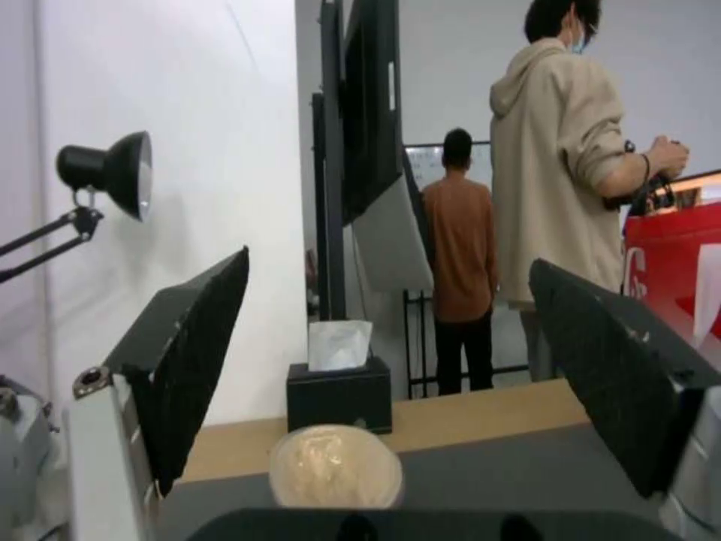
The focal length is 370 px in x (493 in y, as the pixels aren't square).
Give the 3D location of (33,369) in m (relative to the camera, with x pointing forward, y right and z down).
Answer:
(0.729, -0.664, 0.151)

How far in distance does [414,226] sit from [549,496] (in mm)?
1483

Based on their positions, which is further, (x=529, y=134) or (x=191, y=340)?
(x=529, y=134)

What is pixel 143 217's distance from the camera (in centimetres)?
64.5

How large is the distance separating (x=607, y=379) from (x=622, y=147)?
4.264ft

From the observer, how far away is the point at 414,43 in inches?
121.02

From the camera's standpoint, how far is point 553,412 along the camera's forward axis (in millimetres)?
751

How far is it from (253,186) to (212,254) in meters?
0.146

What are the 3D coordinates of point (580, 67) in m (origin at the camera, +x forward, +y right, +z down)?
(1.170, 0.713, -0.492)

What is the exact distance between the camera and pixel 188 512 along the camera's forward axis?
50.2 centimetres

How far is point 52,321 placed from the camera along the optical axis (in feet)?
2.496

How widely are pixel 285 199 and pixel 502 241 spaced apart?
91.0cm

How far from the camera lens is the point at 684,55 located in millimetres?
3385

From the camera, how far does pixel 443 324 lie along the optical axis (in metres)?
2.472

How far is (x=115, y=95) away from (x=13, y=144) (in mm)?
196

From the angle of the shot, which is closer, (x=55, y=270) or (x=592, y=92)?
(x=55, y=270)

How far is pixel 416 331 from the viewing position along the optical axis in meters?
3.128

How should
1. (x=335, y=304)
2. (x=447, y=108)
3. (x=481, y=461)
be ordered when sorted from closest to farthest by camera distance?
1. (x=481, y=461)
2. (x=335, y=304)
3. (x=447, y=108)

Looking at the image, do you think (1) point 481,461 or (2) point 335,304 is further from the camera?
(2) point 335,304

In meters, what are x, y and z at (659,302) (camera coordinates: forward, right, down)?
(0.535, 0.444, 0.036)

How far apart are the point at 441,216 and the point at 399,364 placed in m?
1.349

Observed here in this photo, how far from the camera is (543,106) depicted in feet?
3.957

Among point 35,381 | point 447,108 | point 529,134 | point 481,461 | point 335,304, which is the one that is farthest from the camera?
point 447,108
